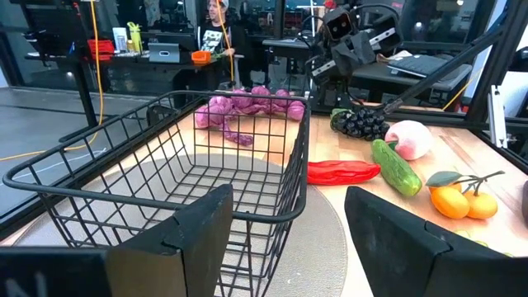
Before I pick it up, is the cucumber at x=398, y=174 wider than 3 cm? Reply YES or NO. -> YES
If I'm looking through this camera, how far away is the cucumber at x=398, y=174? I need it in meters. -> 0.425 m or so.
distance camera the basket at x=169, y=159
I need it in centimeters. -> I'd estimate 47.5 cm.
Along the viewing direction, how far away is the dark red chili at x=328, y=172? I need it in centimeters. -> 43.1 cm, roughly.
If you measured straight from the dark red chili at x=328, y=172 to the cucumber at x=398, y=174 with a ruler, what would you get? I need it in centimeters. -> roughly 11.2 cm
